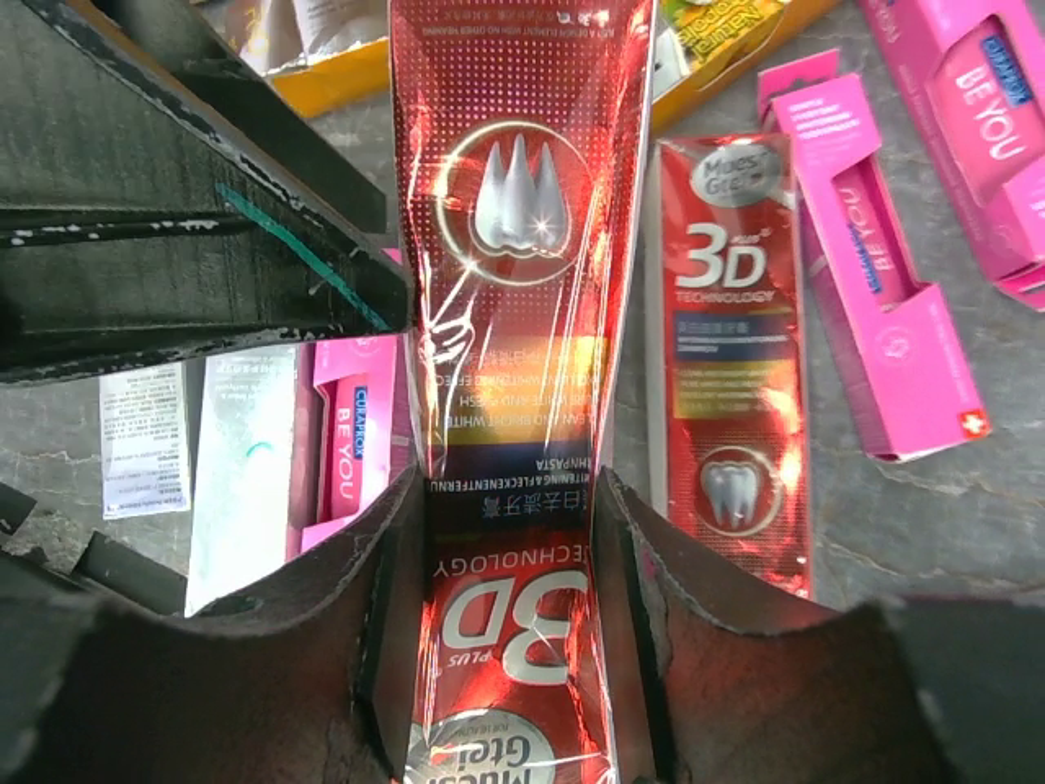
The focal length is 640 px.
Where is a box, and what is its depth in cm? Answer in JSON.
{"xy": [916, 404], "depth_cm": 24.7}
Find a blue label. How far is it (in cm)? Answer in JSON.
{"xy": [1006, 69], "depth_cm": 26.2}
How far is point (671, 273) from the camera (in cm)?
26.0
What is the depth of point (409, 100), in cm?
12.9
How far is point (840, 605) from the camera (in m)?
0.272
